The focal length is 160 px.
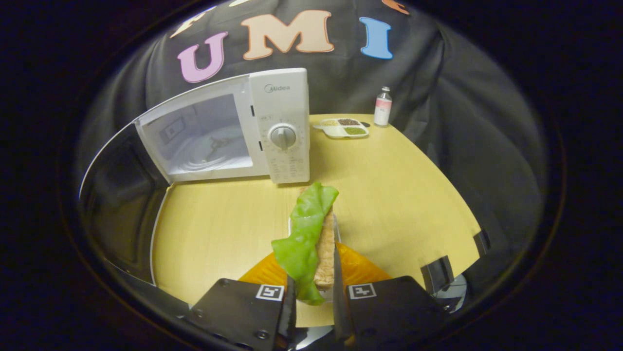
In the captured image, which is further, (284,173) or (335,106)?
(335,106)

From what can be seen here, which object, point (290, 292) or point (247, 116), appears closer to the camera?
point (290, 292)

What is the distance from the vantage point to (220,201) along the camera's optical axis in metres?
0.312

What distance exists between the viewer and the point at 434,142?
73.1 cm

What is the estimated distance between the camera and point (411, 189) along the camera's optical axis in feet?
1.078

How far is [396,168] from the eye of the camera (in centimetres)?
38.7

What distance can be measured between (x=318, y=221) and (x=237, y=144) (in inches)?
14.53

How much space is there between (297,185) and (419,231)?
0.291 meters

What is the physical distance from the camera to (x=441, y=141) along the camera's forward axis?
67.9 centimetres

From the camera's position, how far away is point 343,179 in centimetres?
35.9

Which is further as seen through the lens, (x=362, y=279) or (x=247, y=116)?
(x=247, y=116)

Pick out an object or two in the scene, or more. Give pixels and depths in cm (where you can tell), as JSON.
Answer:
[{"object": "dark door", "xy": [122, 205]}, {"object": "control panel", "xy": [284, 132], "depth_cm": 23.8}, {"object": "divided snack tray", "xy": [343, 128], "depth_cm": 52.6}, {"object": "small bottle", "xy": [383, 106], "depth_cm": 51.1}]

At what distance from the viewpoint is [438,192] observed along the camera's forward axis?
0.316 meters

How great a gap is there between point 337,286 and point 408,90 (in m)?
0.941

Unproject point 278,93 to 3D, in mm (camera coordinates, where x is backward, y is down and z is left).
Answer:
(-190, -139, 49)

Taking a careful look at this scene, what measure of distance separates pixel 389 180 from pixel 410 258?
218 mm

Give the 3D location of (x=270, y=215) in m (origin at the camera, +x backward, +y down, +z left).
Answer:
(-0.290, 0.081, 0.082)

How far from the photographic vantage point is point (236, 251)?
229mm
